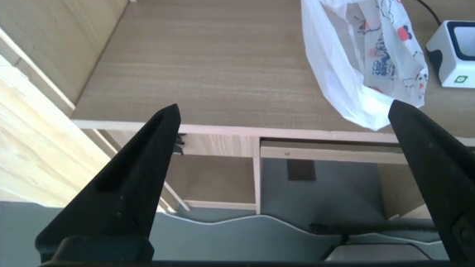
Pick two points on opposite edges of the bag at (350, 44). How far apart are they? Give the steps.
Actual size ≈ 18.6 cm
Endpoints: (308, 61), (410, 20)
Apparent size = √((410 - 308)² + (61 - 20)²) = 110 px
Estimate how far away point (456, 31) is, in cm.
47.9
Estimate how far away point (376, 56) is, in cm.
51.0
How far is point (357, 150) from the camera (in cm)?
52.4
